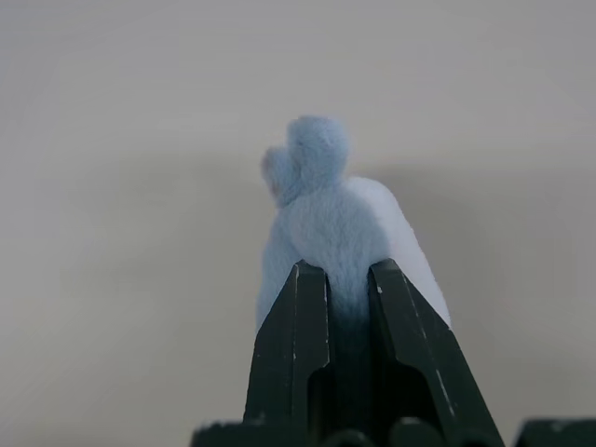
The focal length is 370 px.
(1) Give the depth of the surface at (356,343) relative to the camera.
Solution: ~0.075 meters.
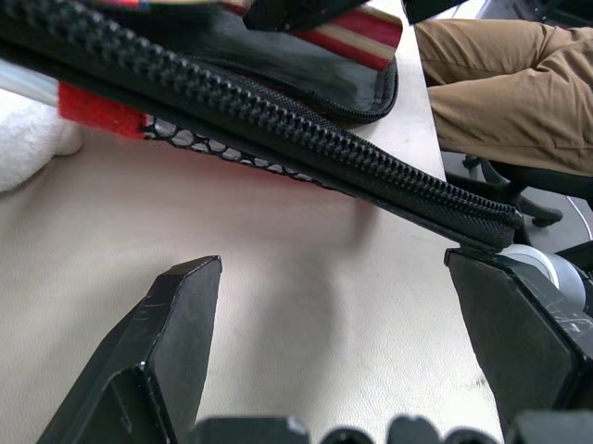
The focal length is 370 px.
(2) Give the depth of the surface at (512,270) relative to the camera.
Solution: ~0.077 meters.
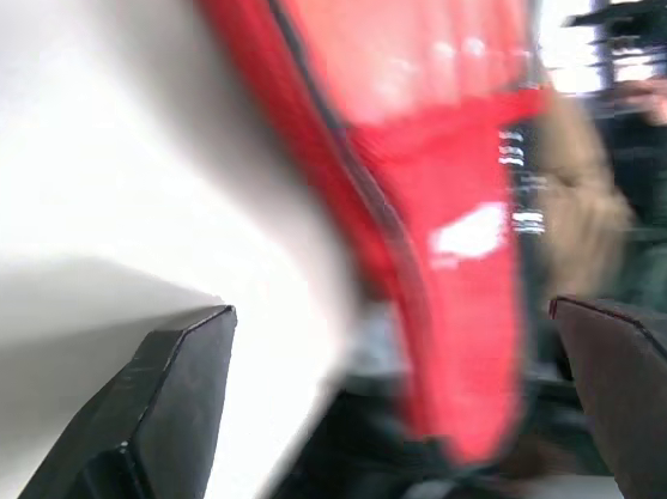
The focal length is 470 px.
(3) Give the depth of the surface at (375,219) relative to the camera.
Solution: ~0.128 meters.
